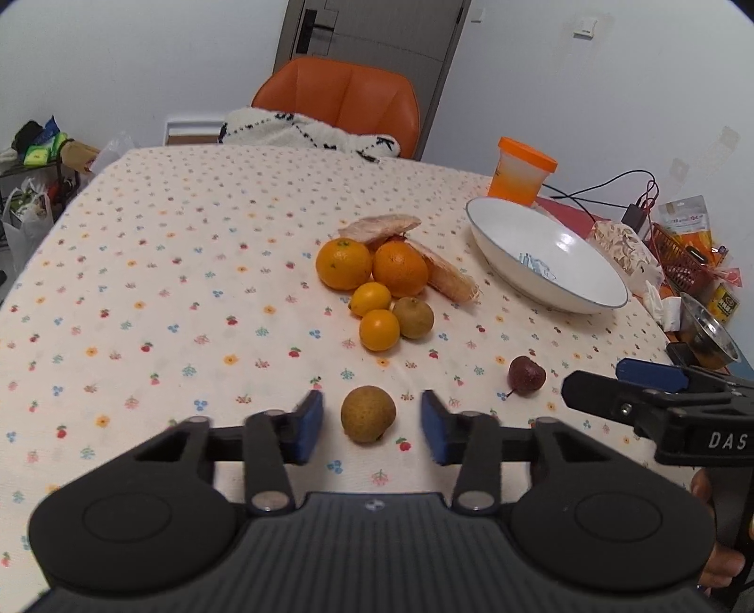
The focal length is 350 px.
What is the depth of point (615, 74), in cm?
70.2
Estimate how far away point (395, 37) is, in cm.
130.1
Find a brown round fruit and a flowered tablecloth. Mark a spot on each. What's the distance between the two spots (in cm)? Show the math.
Brown round fruit: at (368, 413), depth ≈ 15.4 cm
Flowered tablecloth: at (142, 283), depth ≈ 20.2 cm
Difference across the image ≈ 17.0 cm
Depth difference = 20.2 - 15.4 = 4.8 cm
Distance = √(difference across the image² + depth difference²) = √(17.0² + 4.8²) = 17.7 cm
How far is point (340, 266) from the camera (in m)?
0.23
